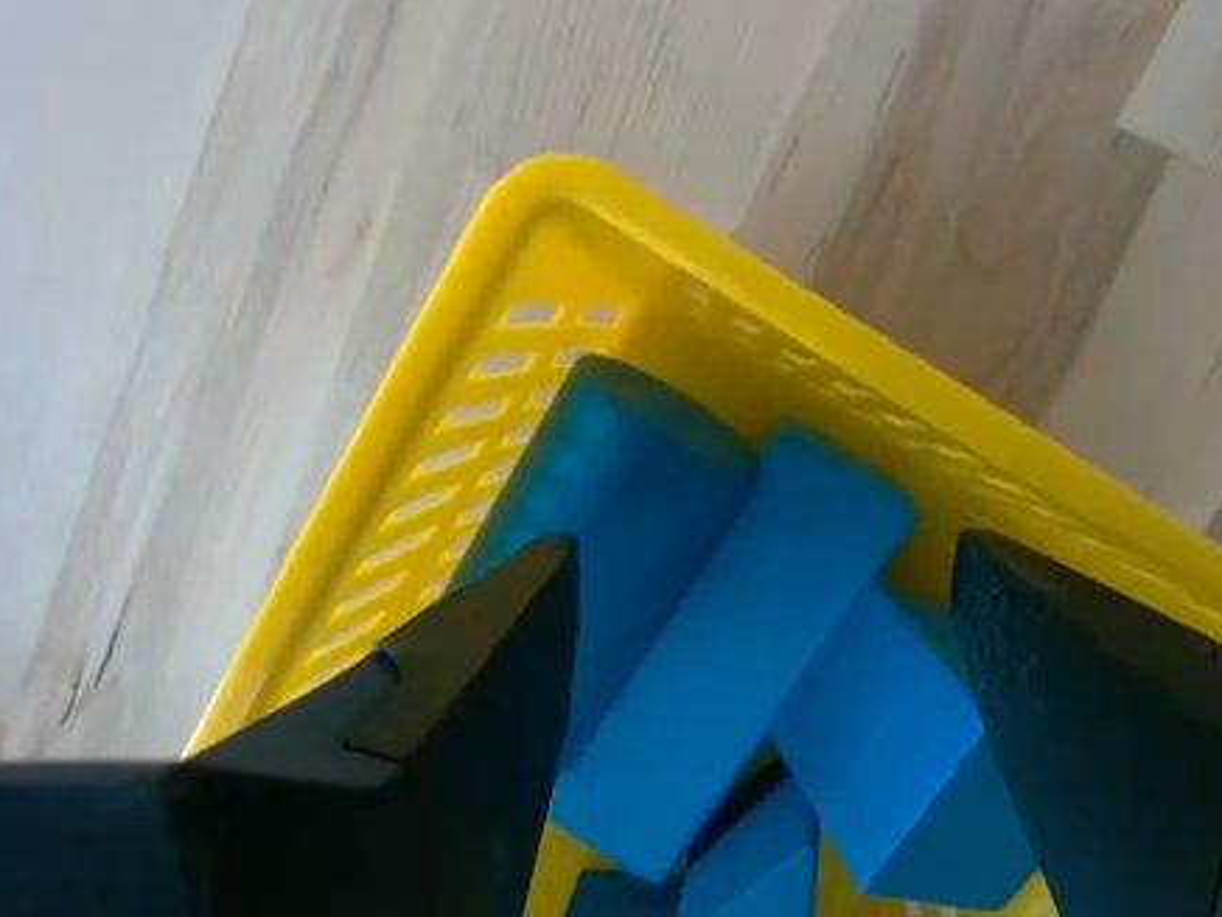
Is the blue block seen at x=822, y=522 under 33 millimetres wide?
(A) No
(B) Yes
=> B
Please state whether the yellow bin seen at x=693, y=323 is down or up from the blue block seen at x=822, y=522 in the image frame.
(A) down
(B) up
=> B
